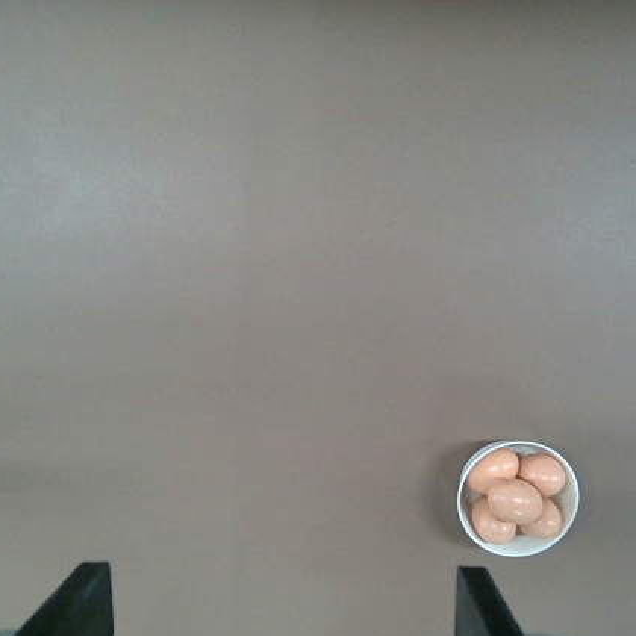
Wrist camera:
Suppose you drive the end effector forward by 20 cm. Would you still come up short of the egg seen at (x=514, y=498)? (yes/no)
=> yes
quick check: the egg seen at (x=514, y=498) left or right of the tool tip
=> right
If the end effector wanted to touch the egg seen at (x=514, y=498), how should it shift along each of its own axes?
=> right 19.0 cm / down 11.0 cm / forward 37.6 cm
